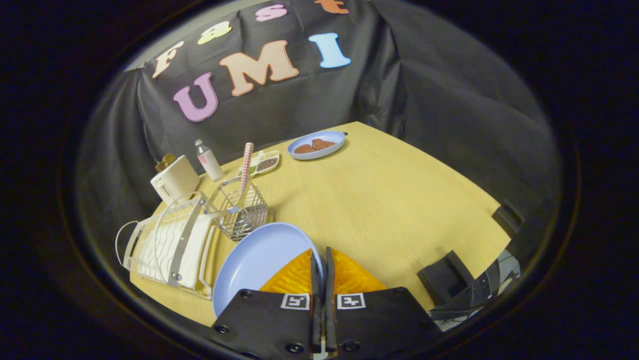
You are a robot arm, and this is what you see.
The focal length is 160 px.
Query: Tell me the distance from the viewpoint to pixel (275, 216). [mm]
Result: Along the camera's viewing axis, pixel (275, 216) is 319 mm out.
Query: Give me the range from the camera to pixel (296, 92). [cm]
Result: The distance between the lens and pixel (296, 92) is 72.7 cm.
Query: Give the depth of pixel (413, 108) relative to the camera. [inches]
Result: The range from the camera to pixel (413, 108) is 29.5 in.
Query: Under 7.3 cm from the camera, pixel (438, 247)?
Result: Nope
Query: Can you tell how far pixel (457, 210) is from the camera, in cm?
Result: From the viewpoint of this photo, pixel (457, 210) is 20.5 cm away.
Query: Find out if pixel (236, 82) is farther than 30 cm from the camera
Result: Yep
